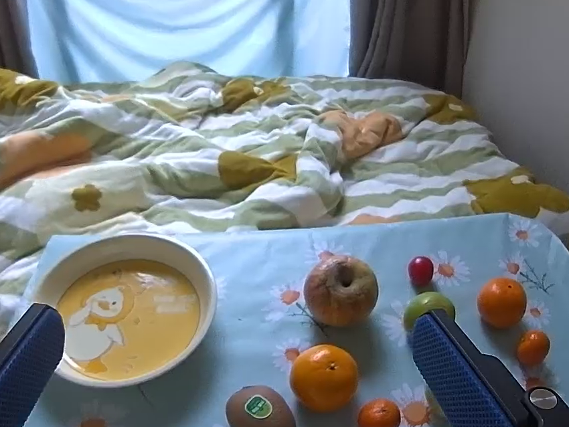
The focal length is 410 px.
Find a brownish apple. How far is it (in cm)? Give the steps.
Pixel: (341, 284)
Edges: (341, 255), (341, 326)
Size in the image = 326 - 255 = 71 px
True size: about 6.7 cm
Depth = focal length * true size / size in the image = 410 * 6.7 / 71 = 38.7 cm
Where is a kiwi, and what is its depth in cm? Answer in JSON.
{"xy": [260, 417], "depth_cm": 28.6}
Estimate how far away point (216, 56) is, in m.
1.610
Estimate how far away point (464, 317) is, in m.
0.384
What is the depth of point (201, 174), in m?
0.899
